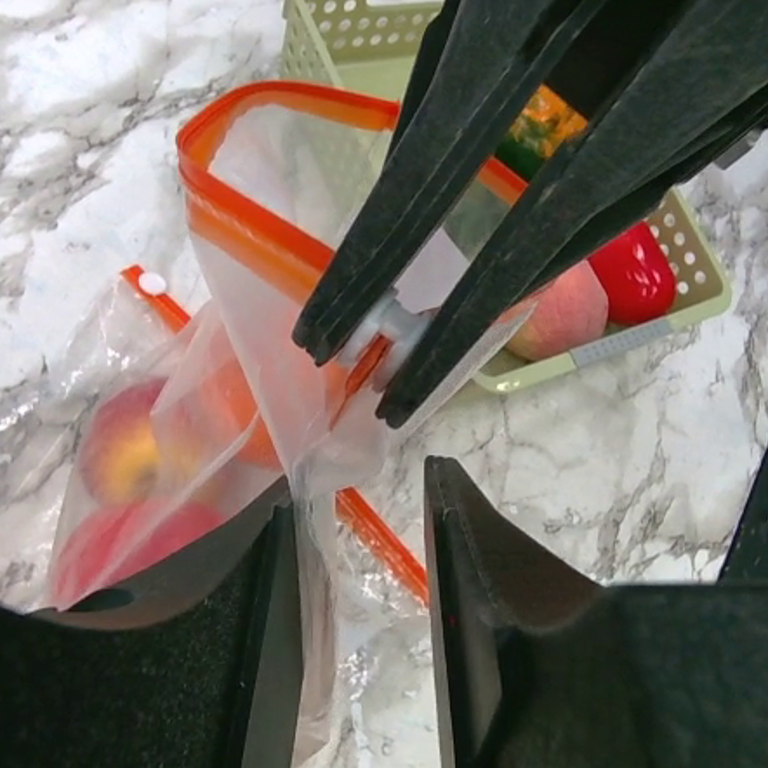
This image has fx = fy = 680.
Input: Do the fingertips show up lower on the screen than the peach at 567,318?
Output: Yes
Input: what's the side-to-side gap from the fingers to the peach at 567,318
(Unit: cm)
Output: 10.7 cm to the right
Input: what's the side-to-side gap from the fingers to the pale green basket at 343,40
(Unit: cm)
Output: 3.4 cm to the left
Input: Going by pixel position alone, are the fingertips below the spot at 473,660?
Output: No
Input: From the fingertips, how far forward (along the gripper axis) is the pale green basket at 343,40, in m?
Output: Around 0.414 m
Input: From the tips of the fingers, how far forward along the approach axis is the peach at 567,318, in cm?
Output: Around 21.5 cm
